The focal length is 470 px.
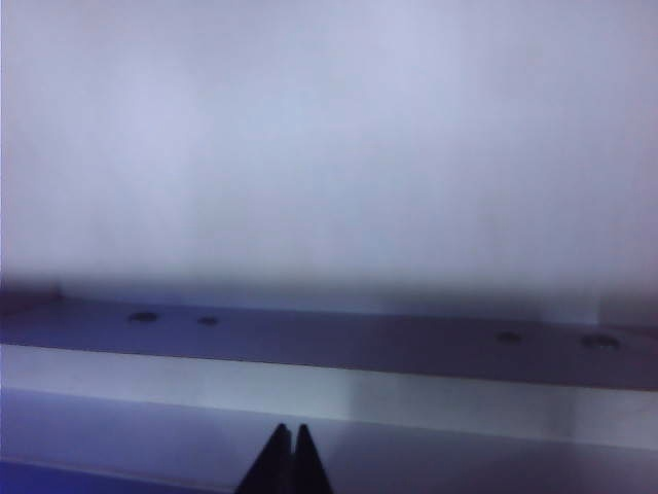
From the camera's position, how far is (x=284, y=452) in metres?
0.088
